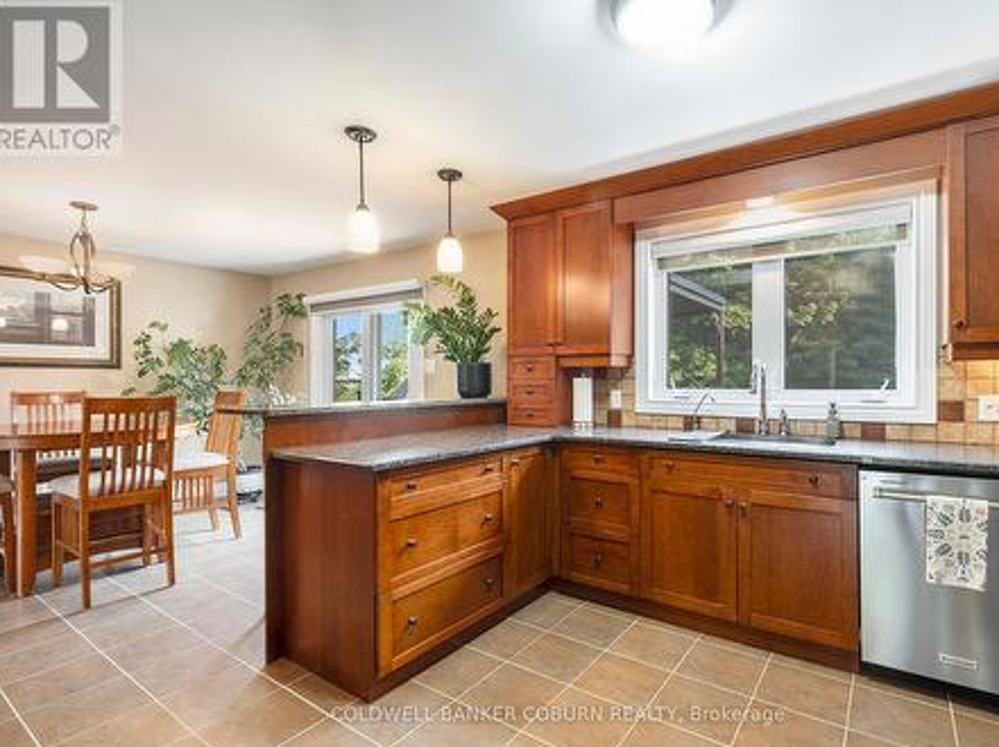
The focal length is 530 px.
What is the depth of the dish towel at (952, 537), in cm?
185.4
